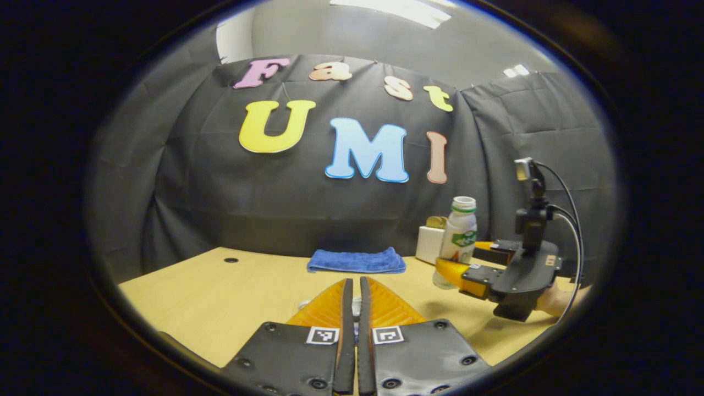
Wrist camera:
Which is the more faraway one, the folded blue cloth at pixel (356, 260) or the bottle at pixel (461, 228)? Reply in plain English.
Of the folded blue cloth at pixel (356, 260) and the bottle at pixel (461, 228), the one with the larger depth is the folded blue cloth.
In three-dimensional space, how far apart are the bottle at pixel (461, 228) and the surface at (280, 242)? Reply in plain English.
Between the bottle at pixel (461, 228) and the surface at (280, 242), the distance is 0.696 m.
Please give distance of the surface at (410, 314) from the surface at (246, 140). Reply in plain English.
Going straight from the surface at (410, 314) to the surface at (246, 140) covers 0.888 m.
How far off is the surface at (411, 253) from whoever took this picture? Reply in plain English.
Seen from the camera, the surface at (411, 253) lies at a depth of 0.804 m.
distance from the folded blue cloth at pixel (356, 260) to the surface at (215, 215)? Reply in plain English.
The folded blue cloth at pixel (356, 260) and the surface at (215, 215) are 0.683 m apart.
